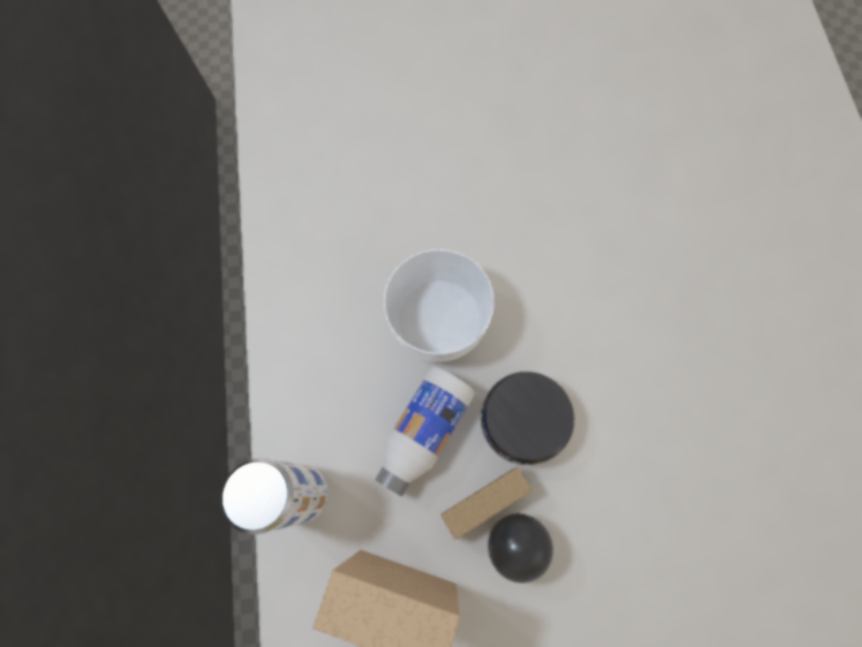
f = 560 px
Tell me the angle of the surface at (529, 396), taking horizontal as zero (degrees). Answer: 0
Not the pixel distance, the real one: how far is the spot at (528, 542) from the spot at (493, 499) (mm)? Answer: 48
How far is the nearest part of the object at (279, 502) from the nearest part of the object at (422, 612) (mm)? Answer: 50
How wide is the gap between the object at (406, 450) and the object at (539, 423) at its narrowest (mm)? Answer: 10
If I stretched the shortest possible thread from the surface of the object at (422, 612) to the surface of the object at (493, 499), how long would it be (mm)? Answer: 36
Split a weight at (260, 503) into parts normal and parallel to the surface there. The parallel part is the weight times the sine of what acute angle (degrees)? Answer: 0
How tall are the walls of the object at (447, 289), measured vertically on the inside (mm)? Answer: 61
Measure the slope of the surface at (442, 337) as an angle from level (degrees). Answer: 0
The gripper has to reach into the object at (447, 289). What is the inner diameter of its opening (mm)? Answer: 99
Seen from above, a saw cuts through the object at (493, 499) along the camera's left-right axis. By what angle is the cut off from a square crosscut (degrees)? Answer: 64
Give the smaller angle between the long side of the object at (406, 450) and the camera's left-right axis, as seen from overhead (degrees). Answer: 59
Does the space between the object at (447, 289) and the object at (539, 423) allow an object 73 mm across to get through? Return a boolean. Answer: False
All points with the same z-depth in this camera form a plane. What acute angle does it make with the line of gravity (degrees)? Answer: 74
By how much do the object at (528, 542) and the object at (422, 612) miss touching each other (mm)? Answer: 36
